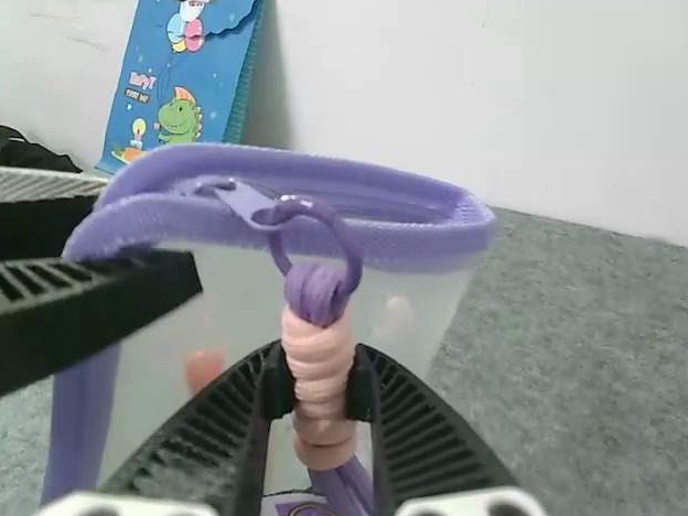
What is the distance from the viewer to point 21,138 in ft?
3.191

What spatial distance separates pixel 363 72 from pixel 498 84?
152mm

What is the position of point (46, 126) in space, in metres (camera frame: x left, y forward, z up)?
(0.572, 0.975, 0.254)

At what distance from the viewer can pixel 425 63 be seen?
0.508 m

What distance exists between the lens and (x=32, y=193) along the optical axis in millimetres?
123

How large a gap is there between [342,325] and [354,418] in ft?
0.072

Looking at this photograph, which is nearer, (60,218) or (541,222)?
(60,218)

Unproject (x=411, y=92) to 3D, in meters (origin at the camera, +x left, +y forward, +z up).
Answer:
(-0.073, 0.532, 0.178)

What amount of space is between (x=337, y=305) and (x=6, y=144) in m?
1.011

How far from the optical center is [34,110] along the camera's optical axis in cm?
97.2

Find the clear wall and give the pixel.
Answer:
[394, 312]

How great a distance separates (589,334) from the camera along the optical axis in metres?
0.378

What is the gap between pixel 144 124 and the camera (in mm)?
627

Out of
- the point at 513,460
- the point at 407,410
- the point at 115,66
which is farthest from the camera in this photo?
the point at 115,66

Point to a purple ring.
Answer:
[312, 240]

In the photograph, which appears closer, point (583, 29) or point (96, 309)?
point (96, 309)

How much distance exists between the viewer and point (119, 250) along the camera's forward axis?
4.64 inches

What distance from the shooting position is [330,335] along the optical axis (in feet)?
0.377

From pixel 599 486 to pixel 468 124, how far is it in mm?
359
